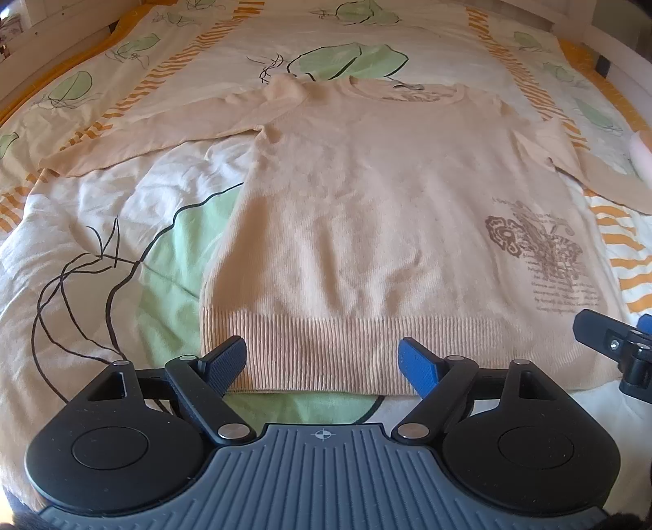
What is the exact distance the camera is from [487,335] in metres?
0.182

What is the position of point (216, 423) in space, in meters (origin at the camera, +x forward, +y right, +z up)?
(0.063, -0.026, -0.036)

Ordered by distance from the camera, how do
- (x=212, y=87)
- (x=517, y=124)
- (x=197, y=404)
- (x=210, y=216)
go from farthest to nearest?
(x=212, y=87) > (x=517, y=124) > (x=210, y=216) > (x=197, y=404)

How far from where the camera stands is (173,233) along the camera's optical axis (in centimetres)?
24.5

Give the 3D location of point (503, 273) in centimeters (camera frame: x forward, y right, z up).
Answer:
(21.0, 14.3, 0.0)

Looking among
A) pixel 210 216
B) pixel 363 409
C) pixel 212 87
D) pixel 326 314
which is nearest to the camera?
pixel 363 409

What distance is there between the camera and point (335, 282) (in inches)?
8.24

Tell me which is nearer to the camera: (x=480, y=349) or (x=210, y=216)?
(x=480, y=349)

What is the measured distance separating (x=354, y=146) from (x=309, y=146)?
0.048m

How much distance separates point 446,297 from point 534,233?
13.0 centimetres

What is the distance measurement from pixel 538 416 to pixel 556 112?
63.7cm

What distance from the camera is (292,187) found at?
261 millimetres

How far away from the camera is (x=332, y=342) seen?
0.612 ft

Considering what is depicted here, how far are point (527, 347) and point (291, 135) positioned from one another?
0.309m

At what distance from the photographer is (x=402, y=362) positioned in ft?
0.439

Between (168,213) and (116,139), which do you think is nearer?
(168,213)

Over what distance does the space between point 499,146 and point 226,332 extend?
36.0cm

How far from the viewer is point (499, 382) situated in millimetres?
85

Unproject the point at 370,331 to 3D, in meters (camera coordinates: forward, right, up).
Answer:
(0.189, 0.030, -0.037)

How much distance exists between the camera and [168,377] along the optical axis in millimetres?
84

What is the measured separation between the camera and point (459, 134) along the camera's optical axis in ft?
1.025

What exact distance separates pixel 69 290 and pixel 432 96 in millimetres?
477
